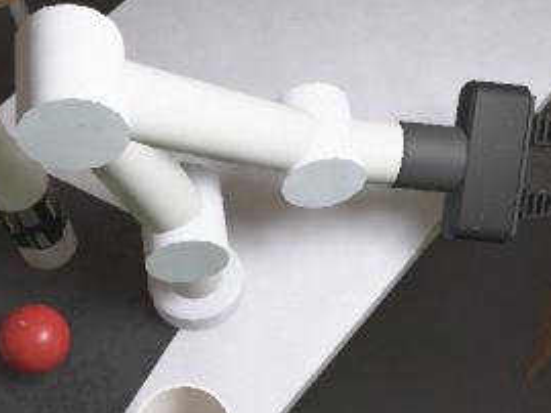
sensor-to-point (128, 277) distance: 81 centimeters
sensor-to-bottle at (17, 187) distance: 70 centimeters
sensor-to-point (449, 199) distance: 72 centimeters
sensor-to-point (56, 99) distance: 48 centimeters
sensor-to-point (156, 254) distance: 65 centimeters
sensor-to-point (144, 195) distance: 60 centimeters
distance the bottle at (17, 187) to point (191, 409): 26 centimeters
